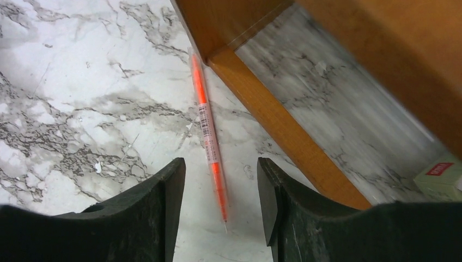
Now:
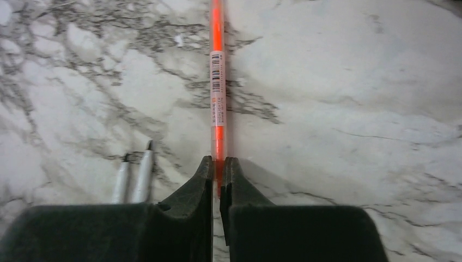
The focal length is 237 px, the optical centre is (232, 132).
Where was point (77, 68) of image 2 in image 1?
[1, 182]
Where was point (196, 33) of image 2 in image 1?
[113, 163]
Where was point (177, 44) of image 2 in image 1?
[96, 171]
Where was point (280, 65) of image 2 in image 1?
hidden
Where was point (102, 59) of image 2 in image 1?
[27, 176]
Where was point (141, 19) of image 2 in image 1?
[67, 145]
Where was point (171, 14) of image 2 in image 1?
[93, 144]
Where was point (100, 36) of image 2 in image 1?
[27, 155]
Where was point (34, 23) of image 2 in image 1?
out of view
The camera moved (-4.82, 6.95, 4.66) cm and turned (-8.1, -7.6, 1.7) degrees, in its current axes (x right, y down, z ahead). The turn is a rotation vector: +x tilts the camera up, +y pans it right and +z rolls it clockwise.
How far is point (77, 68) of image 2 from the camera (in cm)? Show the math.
Same point in image 1: (1, 182)
Lens distortion: small
Corrected for the turn = (1, 182) rotated by (8.1, 7.6, -1.7) degrees = (60, 150)
Disparity in y = 150 − 68 = 82 px
Pixels from centre = 150 − 132 = 18 px
Depth = (focal length × move down − pixels from centre × move ahead) / disparity = (237 × 6.95 − 18 × 4.66) / 82 = (1647.15 − 83.88) / 82 = 1563.27 / 82 = 19.1 cm
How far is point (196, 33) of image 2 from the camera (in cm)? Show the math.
Same point in image 1: (113, 163)
Lens distortion: small
Corrected for the turn = (113, 163) rotated by (8.1, 7.6, -1.7) degrees = (151, 131)
Disparity in y = 131 − 33 = 98 px
Pixels from centre = 131 − 132 = -1 px
Depth = (focal length × move down − pixels from centre × move ahead) / disparity = (237 × 6.95 − (-1) × 4.66) / 98 = (1647.15 − (-4.66)) / 98 = 1651.81 / 98 = 16.9 cm
